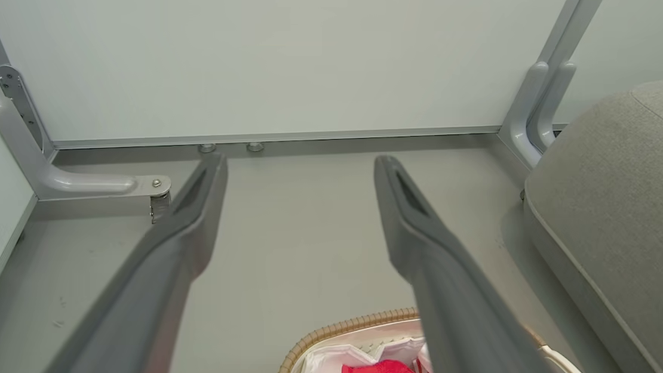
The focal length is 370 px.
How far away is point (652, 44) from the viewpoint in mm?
780

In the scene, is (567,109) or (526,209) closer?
(526,209)

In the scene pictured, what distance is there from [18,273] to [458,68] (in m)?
0.83

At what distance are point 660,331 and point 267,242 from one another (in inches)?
20.38

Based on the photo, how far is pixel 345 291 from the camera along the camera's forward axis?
60.1 centimetres

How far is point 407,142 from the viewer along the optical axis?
0.88 meters

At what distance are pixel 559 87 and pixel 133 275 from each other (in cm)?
91.5

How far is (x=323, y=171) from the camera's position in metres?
0.78

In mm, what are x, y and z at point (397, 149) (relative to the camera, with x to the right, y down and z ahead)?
(149, -87, 860)

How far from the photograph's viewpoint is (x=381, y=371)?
0.42 meters

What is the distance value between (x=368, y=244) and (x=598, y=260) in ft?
1.05

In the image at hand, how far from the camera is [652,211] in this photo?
45.0cm

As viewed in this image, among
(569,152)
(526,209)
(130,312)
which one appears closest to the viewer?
(130,312)

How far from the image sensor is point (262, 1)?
0.53m

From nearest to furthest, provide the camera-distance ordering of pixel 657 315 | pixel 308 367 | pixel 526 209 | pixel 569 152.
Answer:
pixel 308 367
pixel 657 315
pixel 569 152
pixel 526 209

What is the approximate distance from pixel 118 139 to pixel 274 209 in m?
0.32

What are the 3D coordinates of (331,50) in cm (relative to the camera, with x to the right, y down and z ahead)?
(0.1, -23.5, 62.1)

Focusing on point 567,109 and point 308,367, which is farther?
point 567,109

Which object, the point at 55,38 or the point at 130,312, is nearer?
the point at 130,312

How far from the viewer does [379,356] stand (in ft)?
1.42

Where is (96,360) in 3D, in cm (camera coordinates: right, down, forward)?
(-3.6, 2.7, 5.5)

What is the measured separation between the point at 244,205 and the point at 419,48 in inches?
16.92

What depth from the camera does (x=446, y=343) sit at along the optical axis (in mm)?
68
